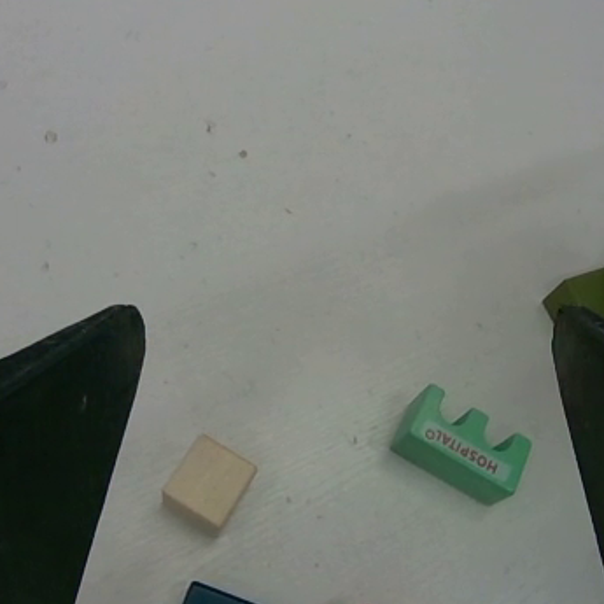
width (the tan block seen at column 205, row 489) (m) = 0.029
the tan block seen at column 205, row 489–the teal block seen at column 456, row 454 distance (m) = 0.117
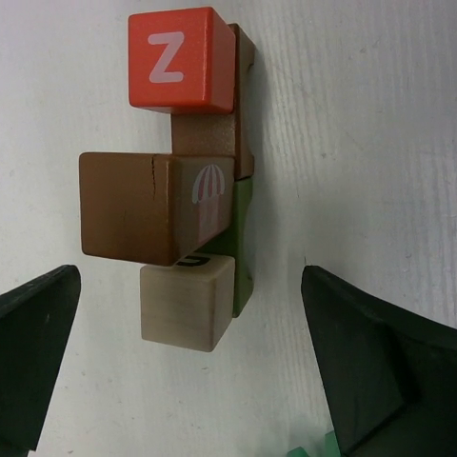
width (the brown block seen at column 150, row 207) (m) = 0.030
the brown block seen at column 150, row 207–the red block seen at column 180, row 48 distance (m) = 0.058
